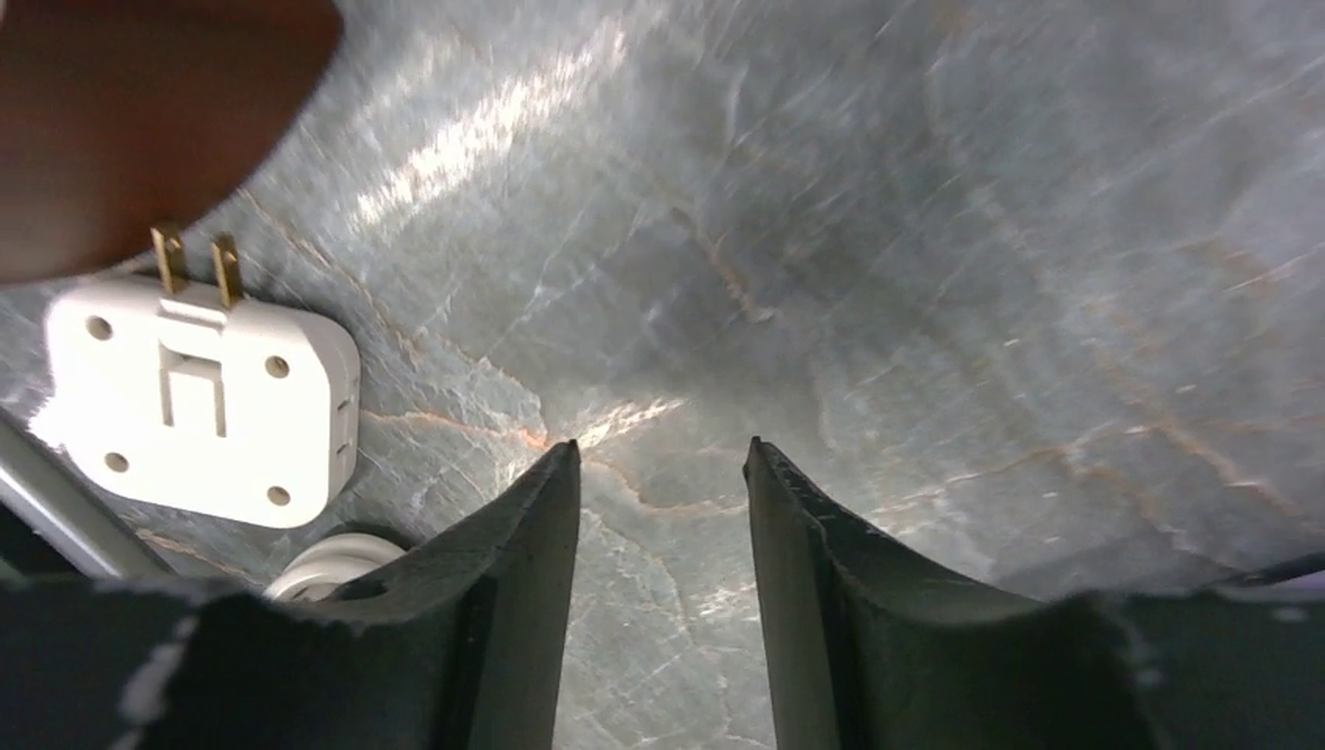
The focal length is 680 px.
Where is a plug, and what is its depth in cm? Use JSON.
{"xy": [205, 375], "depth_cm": 15.5}
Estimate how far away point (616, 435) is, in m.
0.175
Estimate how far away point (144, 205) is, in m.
0.137
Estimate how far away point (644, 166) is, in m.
0.149
